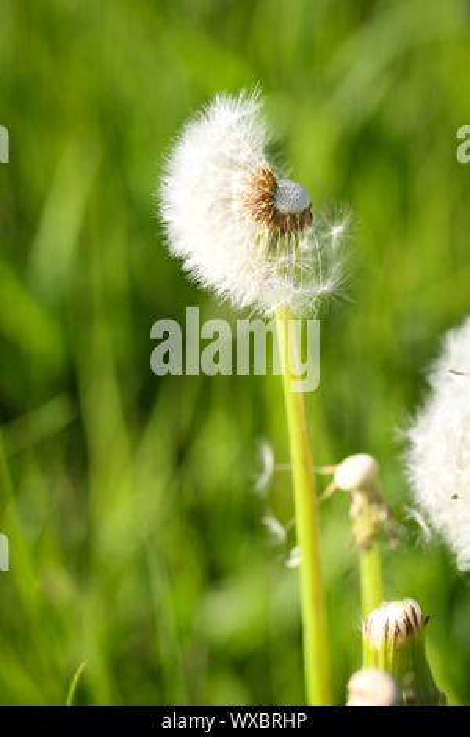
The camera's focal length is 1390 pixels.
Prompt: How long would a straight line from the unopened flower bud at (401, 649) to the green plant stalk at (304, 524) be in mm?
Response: About 29 millimeters.

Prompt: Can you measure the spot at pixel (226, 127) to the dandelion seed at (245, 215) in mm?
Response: About 25 millimeters, straight-line.

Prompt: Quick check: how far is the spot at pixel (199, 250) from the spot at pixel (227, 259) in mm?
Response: Looks like 8 millimeters.

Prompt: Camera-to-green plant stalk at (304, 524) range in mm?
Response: Approximately 263 millimeters.

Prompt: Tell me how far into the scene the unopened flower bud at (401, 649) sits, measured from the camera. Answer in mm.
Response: About 253 millimeters from the camera.

